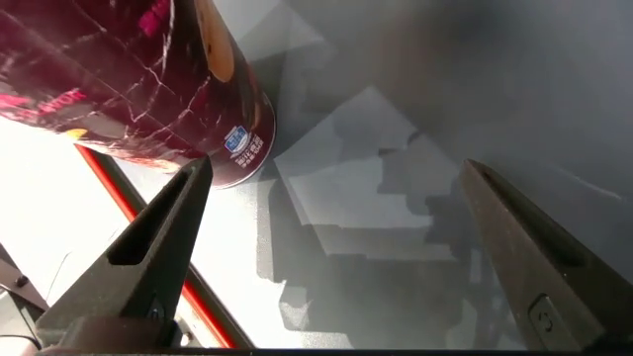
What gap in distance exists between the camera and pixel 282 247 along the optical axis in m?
0.181

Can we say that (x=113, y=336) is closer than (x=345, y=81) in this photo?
Yes

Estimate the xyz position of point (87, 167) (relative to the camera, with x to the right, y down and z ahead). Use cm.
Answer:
(-14.2, -0.6, 20.0)

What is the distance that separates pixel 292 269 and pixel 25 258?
0.166 m

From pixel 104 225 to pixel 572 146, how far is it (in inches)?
10.76

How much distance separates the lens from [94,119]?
0.087m

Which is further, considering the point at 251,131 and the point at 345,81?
the point at 345,81

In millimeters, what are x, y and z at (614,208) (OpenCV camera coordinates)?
(160, 17, 171)

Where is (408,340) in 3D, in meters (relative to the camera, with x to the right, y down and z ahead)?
(0.048, 0.084, 0.166)

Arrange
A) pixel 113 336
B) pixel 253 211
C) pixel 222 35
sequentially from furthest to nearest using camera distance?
pixel 253 211 → pixel 222 35 → pixel 113 336

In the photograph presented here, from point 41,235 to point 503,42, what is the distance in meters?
0.306

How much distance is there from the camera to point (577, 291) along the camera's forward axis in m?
0.069

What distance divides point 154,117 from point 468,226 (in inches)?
6.35

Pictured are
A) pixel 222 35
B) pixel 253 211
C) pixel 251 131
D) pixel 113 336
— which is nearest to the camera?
pixel 113 336

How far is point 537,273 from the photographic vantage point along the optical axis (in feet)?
0.262

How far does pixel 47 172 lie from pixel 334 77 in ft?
0.629

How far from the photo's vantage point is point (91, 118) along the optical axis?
0.282ft

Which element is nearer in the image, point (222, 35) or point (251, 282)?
point (222, 35)

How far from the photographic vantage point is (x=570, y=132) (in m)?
0.180

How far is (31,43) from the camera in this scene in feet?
0.201

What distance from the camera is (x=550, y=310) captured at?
2.95 inches

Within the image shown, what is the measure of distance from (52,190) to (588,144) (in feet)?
1.045

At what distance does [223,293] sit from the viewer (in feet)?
0.583
